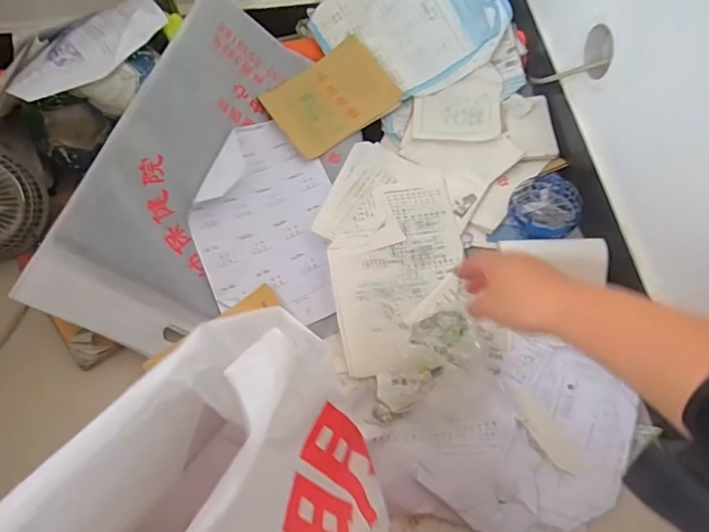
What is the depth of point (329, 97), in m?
0.73
